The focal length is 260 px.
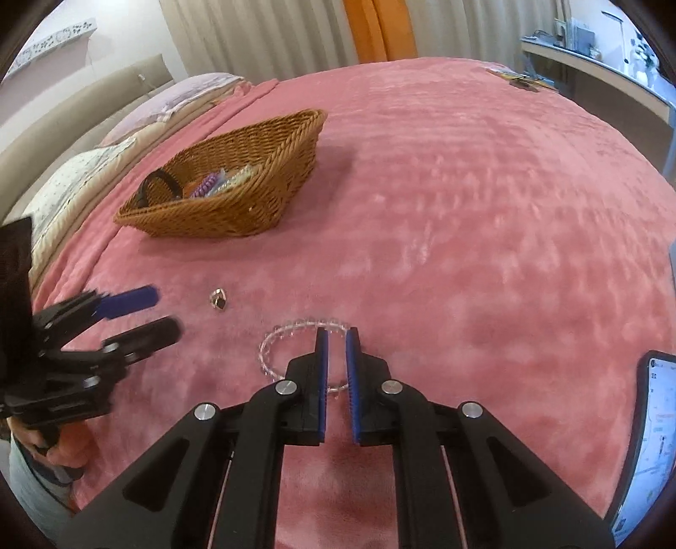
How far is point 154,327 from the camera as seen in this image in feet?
0.408

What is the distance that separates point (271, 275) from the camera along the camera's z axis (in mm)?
190

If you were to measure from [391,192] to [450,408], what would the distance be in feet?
0.616

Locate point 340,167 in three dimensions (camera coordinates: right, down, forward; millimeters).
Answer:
(4, -117, 268)

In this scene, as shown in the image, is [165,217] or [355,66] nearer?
[165,217]

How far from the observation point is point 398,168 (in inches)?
9.48

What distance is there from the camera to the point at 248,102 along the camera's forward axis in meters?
0.806

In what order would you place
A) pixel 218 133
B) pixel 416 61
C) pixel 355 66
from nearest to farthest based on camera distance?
pixel 218 133
pixel 416 61
pixel 355 66

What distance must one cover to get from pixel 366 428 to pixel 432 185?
0.208 meters

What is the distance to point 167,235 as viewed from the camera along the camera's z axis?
0.929ft

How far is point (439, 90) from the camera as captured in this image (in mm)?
427

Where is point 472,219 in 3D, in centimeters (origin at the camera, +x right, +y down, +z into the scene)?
(10.4, -4.3, 17.8)

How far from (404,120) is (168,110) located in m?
0.891

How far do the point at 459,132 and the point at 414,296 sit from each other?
257 mm

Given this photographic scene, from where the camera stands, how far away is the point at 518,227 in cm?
16.2

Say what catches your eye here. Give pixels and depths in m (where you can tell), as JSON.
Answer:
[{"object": "pillows", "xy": [85, 178]}, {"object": "bracelet", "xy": [266, 343]}, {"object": "phone", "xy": [646, 443]}, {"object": "basket", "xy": [270, 202], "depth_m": 0.206}]

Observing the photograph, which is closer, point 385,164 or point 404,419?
point 404,419

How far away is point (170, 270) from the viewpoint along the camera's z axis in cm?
23.5
